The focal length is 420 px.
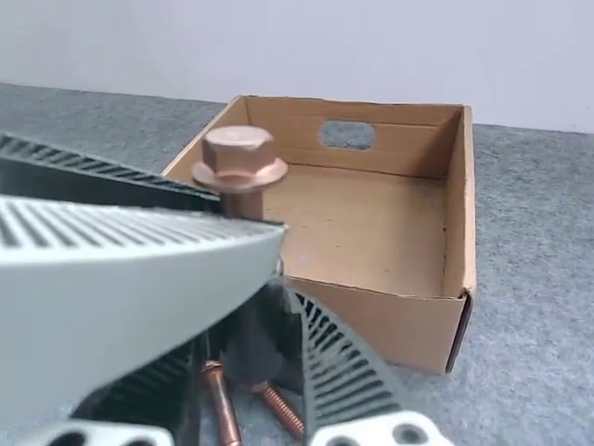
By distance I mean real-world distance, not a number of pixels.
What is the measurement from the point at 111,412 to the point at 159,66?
19.69 inches

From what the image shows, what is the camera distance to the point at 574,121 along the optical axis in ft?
1.36

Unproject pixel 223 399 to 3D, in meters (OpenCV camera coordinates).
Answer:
(-0.042, 0.092, 0.220)

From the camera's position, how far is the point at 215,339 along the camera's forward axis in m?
0.11

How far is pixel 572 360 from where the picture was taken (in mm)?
231

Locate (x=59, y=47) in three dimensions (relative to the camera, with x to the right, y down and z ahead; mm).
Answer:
(-307, -220, 526)

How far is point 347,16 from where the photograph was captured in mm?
413

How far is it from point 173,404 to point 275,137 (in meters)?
0.33

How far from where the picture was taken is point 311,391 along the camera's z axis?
3.37 inches

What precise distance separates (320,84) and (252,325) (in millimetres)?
398

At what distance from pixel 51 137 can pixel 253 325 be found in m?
0.48

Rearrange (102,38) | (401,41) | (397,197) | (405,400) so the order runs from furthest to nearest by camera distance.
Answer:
(102,38)
(401,41)
(397,197)
(405,400)

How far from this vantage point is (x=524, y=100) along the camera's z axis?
414 millimetres

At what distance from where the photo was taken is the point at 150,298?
0.06 metres

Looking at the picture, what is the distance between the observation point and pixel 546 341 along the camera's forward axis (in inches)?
9.51

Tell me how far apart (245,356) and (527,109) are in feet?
1.36

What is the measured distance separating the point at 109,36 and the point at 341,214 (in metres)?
0.37

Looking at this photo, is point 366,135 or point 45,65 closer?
point 366,135

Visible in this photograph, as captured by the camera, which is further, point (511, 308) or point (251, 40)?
point (251, 40)

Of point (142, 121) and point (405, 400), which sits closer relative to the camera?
point (405, 400)

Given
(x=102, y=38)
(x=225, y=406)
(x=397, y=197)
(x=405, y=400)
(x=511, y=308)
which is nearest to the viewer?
(x=405, y=400)

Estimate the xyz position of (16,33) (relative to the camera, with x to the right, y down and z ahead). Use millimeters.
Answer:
(-369, -243, 533)

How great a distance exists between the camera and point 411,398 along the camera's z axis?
0.270ft
